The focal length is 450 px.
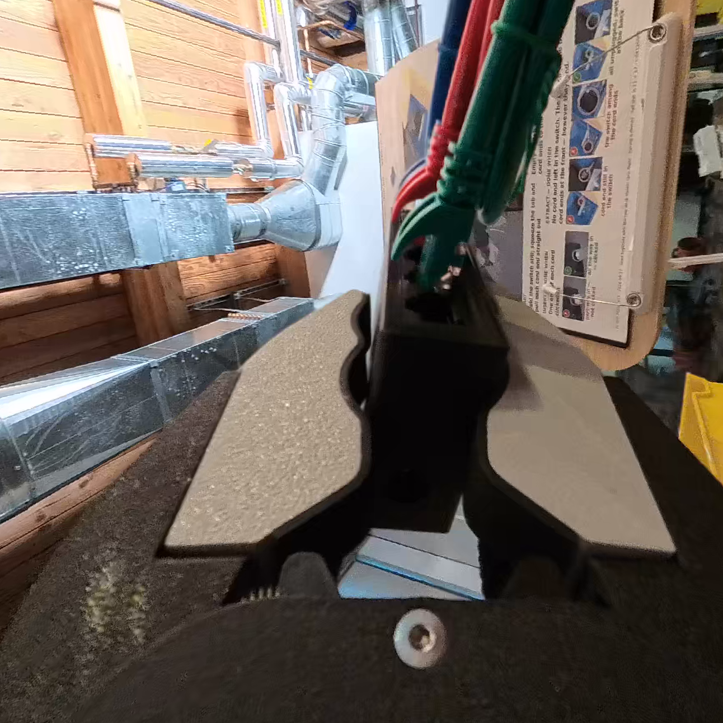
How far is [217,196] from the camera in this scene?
93.78 inches

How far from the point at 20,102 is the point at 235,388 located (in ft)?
9.46

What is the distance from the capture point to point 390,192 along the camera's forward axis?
625 millimetres

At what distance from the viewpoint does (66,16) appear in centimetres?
221.5

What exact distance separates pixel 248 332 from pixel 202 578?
8.458ft

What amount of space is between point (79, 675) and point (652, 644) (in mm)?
63

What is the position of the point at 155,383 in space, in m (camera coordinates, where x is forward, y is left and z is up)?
(2.154, 0.882, -0.077)

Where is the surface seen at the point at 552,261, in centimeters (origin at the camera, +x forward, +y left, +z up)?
(39.8, -18.2, 9.7)

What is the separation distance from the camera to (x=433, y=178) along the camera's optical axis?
0.10 m

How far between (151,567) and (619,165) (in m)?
0.39

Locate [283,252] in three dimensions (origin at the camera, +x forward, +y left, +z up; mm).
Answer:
(3612, 587, 886)

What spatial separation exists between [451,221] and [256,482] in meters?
0.06

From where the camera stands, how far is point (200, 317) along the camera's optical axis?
315.7 centimetres

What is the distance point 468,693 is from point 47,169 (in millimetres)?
2918

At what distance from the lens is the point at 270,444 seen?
8.2 centimetres

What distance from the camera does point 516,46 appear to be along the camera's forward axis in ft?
0.23

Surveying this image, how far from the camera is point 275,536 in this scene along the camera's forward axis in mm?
68

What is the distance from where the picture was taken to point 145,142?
2239mm
